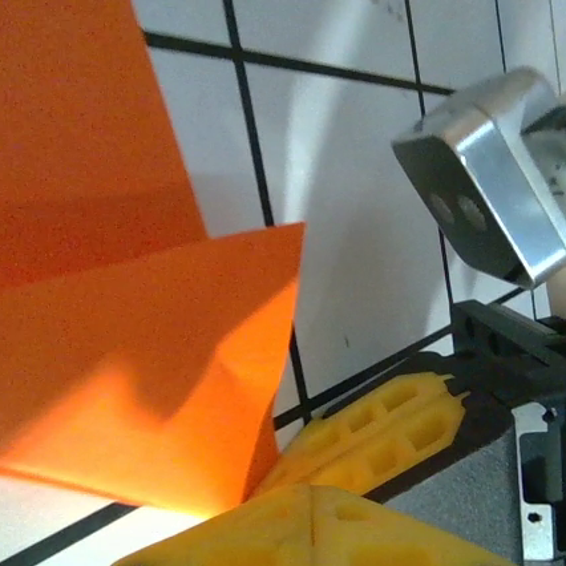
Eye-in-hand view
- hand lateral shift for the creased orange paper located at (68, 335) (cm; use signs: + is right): -4
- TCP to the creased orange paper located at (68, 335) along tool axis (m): 0.02
